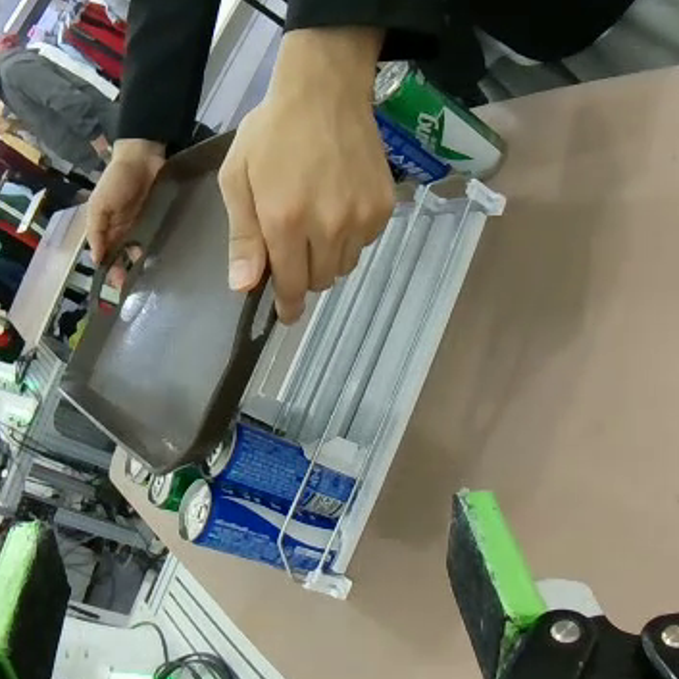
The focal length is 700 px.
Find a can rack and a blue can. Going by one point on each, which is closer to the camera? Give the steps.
Can rack: at (347, 381), depth ~ 67.9 cm
Blue can: at (256, 466), depth ~ 54.0 cm
Depths: 54.0 < 67.9
Closer to the camera: blue can
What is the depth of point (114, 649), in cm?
102.8
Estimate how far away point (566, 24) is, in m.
0.700
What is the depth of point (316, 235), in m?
0.393
